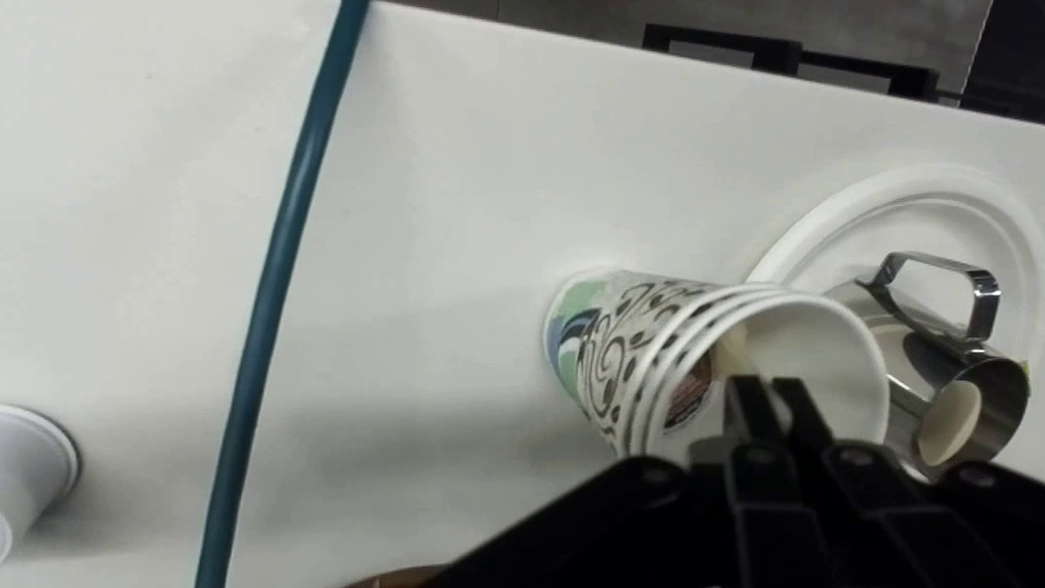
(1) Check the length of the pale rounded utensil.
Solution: 36 millimeters.
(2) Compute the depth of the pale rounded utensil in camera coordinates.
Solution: 289 millimeters.
